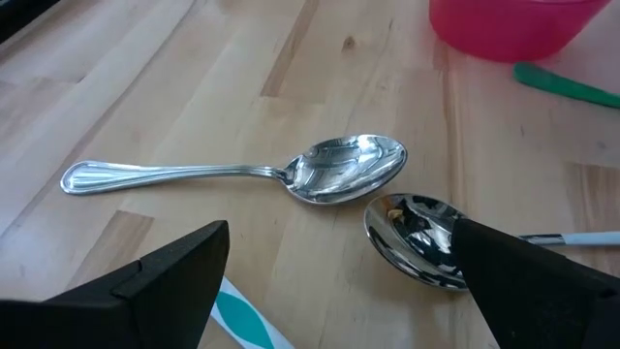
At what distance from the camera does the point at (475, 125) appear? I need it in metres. about 0.185 metres
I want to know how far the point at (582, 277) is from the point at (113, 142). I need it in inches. about 8.7 inches
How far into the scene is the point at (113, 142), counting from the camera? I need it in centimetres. about 18.9 centimetres
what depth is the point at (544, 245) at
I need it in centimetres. about 14.2 centimetres
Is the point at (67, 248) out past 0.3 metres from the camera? no
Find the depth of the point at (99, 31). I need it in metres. about 0.260 metres
